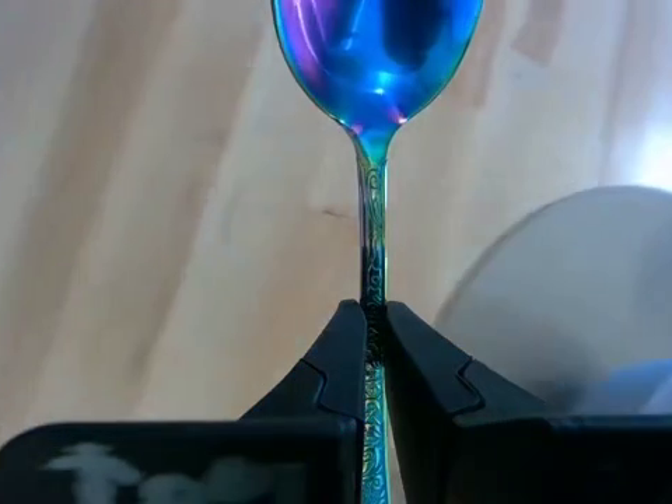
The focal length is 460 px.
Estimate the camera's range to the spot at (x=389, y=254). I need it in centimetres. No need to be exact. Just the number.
25
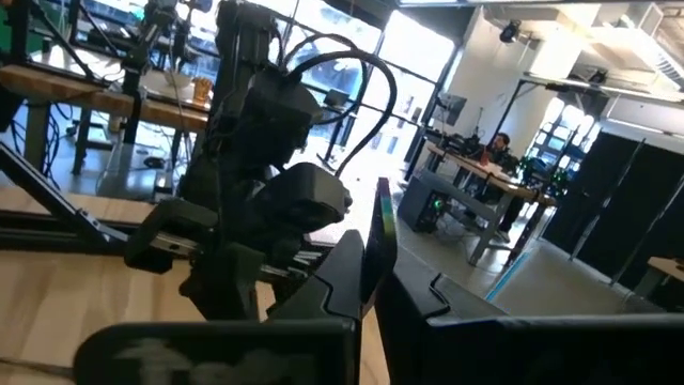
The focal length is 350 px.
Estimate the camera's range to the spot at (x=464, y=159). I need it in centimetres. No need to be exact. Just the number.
365
